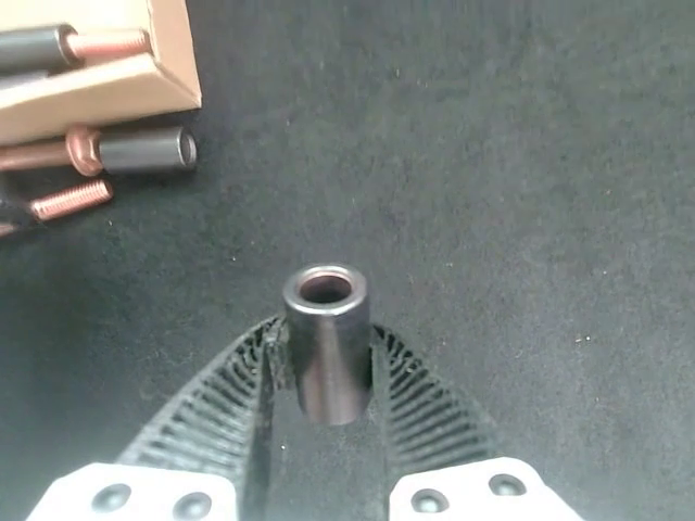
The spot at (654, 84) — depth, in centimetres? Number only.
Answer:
19.8
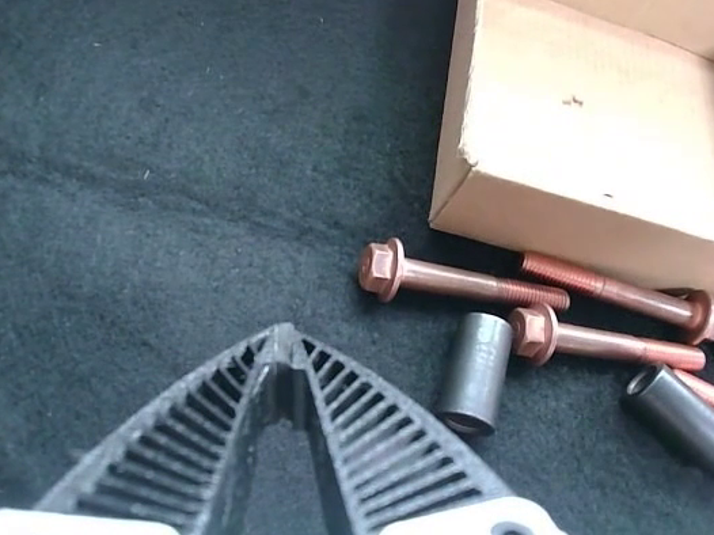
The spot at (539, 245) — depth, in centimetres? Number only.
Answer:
20.9
